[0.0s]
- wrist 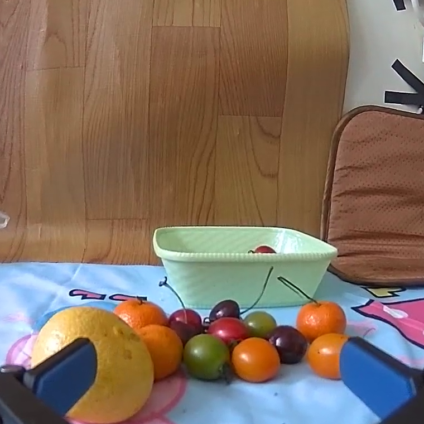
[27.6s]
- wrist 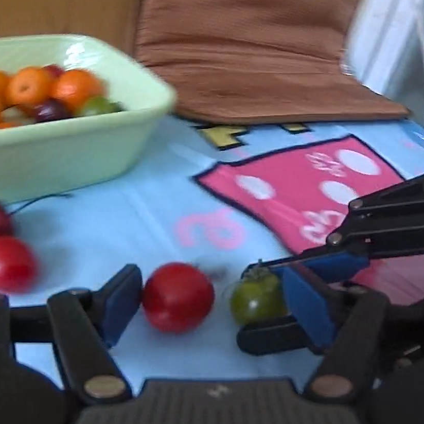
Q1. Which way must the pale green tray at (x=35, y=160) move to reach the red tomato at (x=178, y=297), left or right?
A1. right

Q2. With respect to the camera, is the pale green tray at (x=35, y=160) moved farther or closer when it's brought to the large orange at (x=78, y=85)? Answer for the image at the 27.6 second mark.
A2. farther

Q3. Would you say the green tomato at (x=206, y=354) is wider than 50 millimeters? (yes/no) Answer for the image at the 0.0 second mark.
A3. no

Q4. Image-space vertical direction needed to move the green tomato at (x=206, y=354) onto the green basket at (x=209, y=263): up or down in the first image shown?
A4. up

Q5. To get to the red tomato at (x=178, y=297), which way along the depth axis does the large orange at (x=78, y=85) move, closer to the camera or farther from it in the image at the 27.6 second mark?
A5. closer

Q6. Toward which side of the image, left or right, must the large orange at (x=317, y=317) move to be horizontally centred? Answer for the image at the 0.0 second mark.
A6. left

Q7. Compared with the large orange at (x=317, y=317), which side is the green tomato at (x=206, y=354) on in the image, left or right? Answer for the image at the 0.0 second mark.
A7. left

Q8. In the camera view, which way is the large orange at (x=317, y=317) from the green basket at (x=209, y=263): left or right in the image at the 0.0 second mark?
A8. right

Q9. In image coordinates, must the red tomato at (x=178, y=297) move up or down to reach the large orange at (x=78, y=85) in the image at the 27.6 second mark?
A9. up

